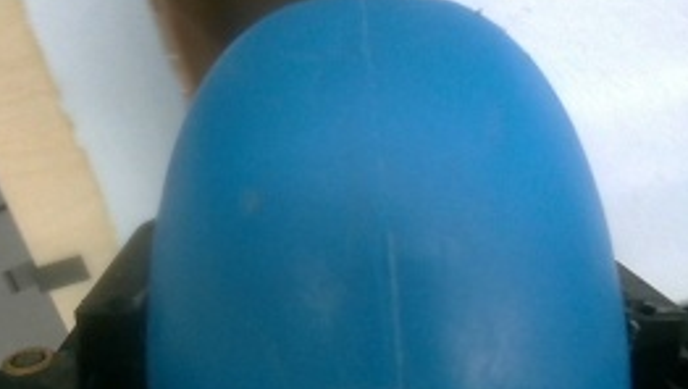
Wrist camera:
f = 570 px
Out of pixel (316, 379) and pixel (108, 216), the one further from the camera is pixel (108, 216).
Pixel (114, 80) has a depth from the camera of 38.1 cm.
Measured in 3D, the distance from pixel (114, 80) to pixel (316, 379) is 36.8 cm.
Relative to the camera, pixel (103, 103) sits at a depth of 38.4 cm.
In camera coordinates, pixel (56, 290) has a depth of 42.7 cm.
